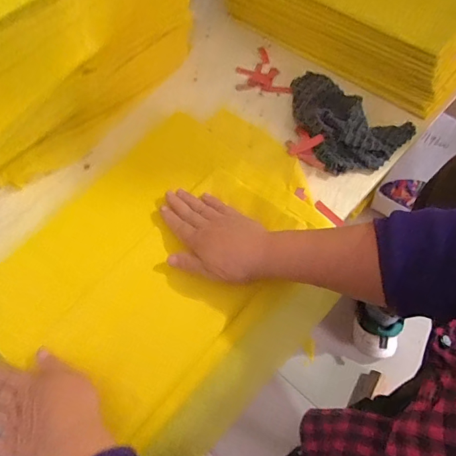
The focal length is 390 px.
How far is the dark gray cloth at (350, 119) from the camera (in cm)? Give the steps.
Edges: (291, 81), (405, 144)
True span ≈ 17.7 cm
Span in pixels = sqrt((405 - 291)^2 + (144 - 81)^2) = 130 px
Depth = focal length * true span / span in pixels = 390 * 17.7 / 130 = 53.1 cm
